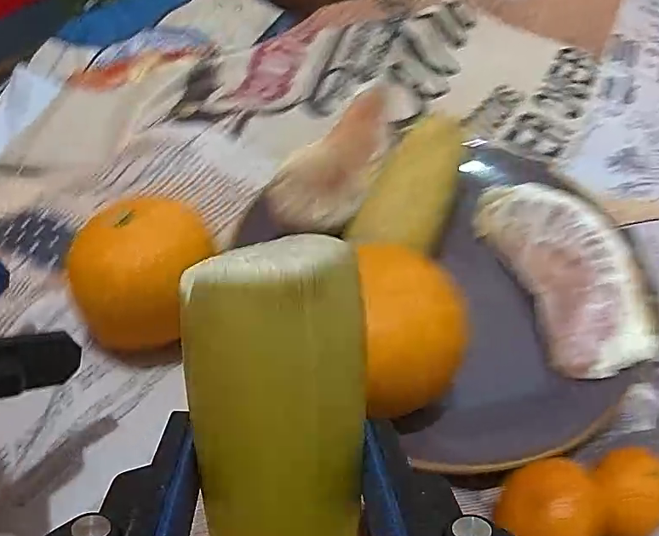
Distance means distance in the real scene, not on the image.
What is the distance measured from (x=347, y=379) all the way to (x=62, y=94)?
1.387 ft

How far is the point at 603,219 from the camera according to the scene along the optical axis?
0.23 meters

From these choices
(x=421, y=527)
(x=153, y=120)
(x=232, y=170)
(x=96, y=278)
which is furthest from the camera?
(x=153, y=120)

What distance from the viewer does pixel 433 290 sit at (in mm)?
175

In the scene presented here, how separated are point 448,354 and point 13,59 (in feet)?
3.57

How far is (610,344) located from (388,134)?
0.15 m

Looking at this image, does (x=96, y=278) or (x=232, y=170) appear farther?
(x=232, y=170)

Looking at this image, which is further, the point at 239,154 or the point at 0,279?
the point at 239,154

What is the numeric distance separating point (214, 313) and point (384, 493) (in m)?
0.04

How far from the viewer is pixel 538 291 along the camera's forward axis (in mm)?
224

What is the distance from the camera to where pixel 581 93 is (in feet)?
1.32

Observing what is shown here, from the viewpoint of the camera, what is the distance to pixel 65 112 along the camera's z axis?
38.5 cm

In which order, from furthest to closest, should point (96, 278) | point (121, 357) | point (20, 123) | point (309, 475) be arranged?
point (20, 123)
point (121, 357)
point (96, 278)
point (309, 475)

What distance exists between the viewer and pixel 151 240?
19.0 centimetres

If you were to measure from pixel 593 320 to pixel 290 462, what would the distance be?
0.16 metres

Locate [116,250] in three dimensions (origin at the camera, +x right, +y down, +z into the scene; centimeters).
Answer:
(-8.0, -0.7, 18.7)

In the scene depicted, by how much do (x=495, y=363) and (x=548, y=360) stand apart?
24 millimetres

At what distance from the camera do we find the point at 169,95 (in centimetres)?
37.2

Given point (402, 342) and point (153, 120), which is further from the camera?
point (153, 120)

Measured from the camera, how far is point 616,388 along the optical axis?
0.18 meters

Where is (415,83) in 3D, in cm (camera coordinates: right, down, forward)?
(7.0, -14.7, 40.0)

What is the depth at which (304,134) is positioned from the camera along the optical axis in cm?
31.2

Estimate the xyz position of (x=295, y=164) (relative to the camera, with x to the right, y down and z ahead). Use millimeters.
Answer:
(-15, -46, 232)
